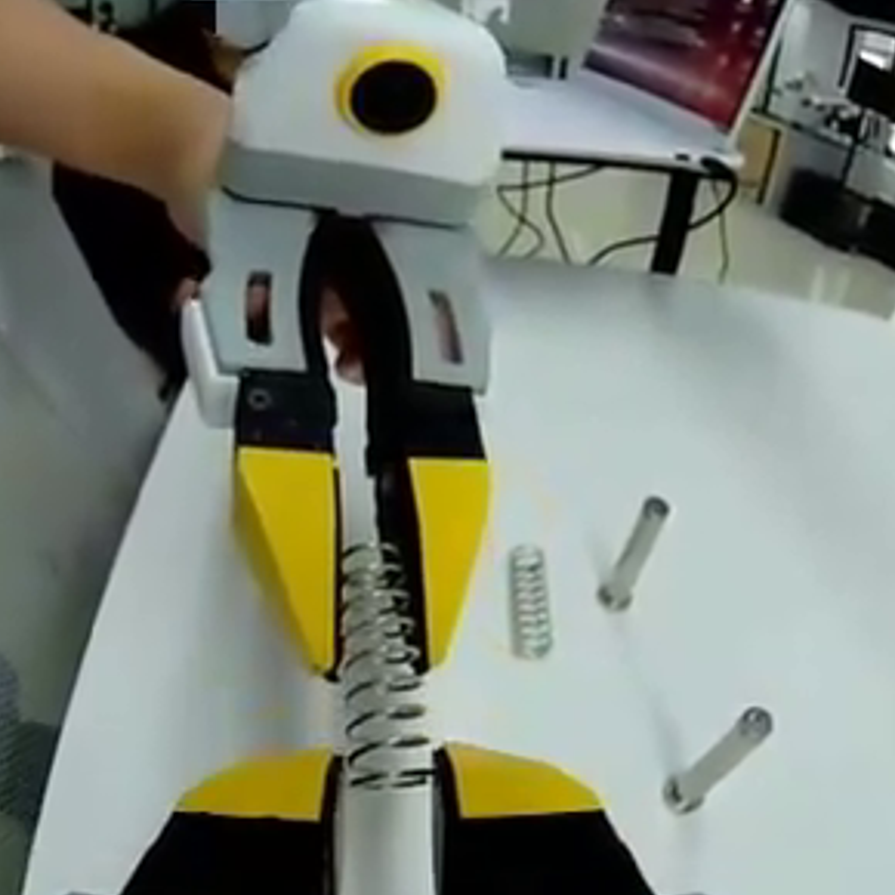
Would the left-right distance between the bare metal pin @ <692, 785> and the spring @ <378, 631> start shrinking if the bare metal pin @ <692, 785> rolled toward the left of the picture? Format: JSON
Answer:
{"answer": "yes"}
Suppose someone mistakenly exchanged the positions of the bare metal pin @ <692, 785> and the spring @ <378, 631>. Would the bare metal pin @ <692, 785> end up on the right or left of the spring @ <378, 631> from this camera's view? Format: JSON
Answer:
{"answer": "left"}
